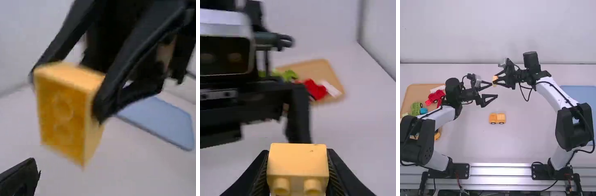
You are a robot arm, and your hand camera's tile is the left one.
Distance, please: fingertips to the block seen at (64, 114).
44 mm

